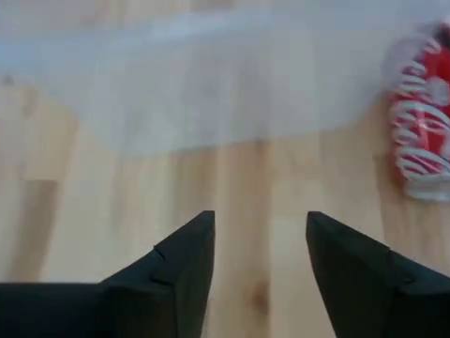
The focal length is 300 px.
- Where is the red soda can at [447, 154] left-right relative to the gripper fingers, and how far?
- 13.3 cm to the right
- How far to go forward till I'm level with the red soda can at [447, 154]?
- approximately 9.7 cm
